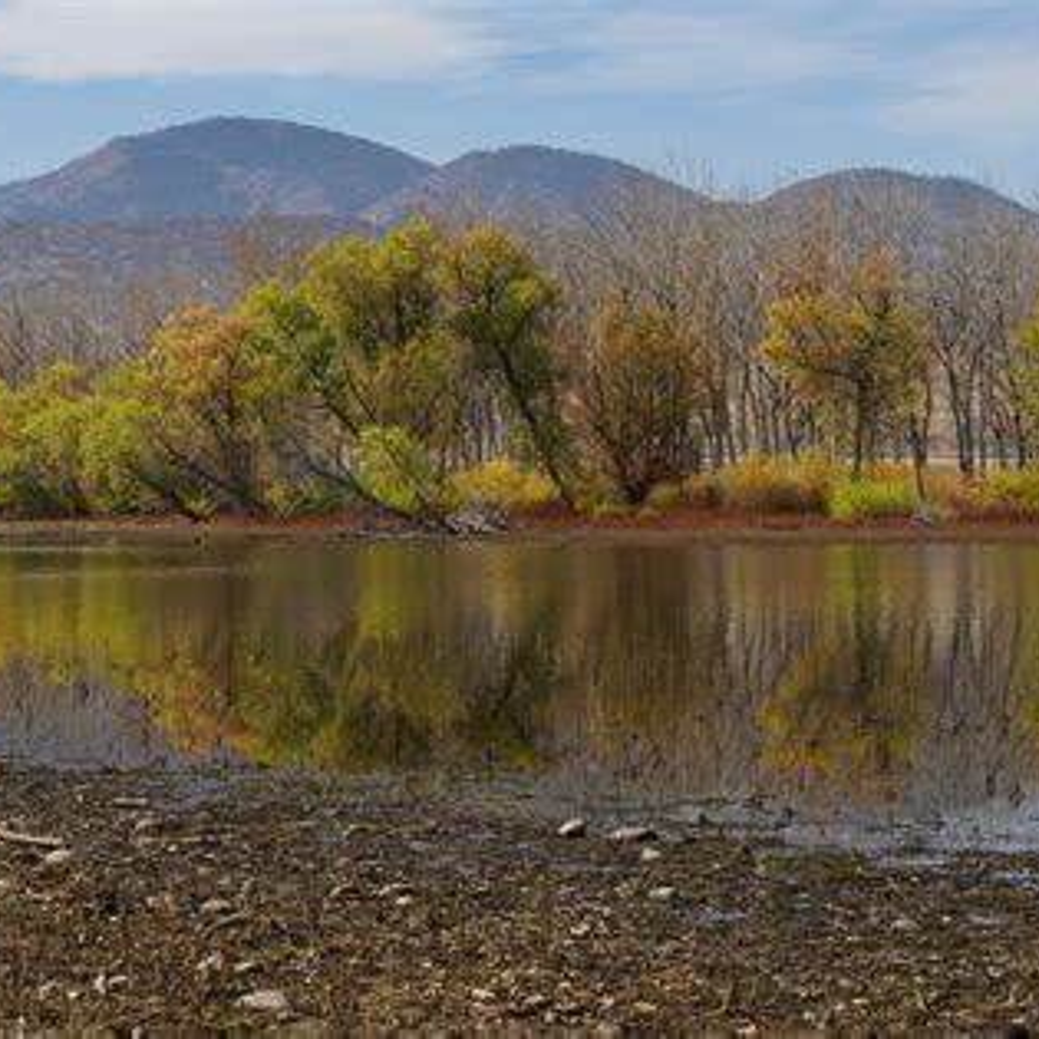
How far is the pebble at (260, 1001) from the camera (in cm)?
1287.1
